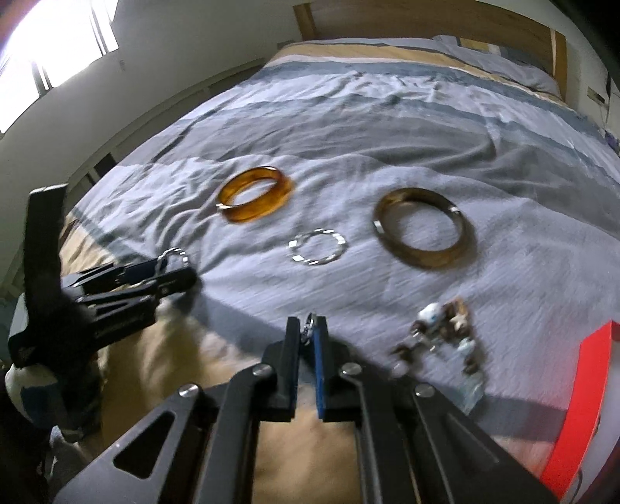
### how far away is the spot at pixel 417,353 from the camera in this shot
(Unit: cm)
Looks like 11.1 centimetres.

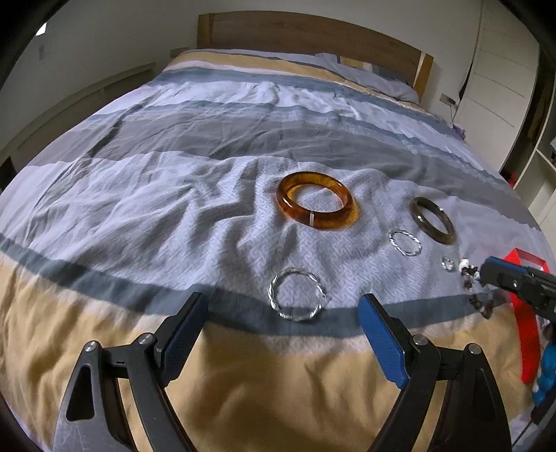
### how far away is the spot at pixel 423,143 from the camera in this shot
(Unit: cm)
Looks like 44.8 centimetres.

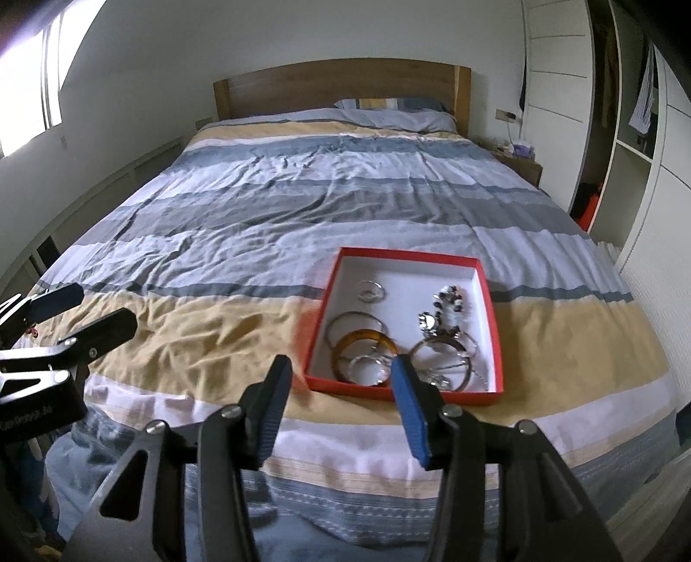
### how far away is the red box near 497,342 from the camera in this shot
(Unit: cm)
Looks like 25.1 centimetres.

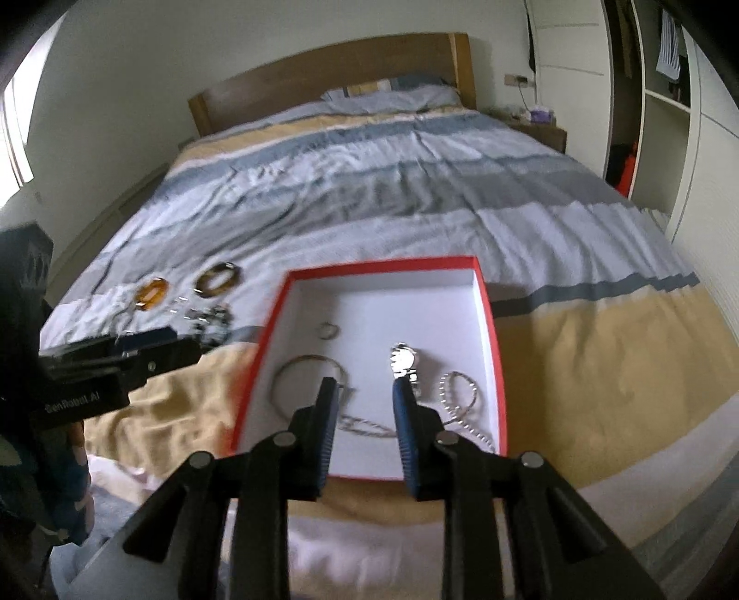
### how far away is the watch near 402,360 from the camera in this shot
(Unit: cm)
Looks like 24.3 centimetres.

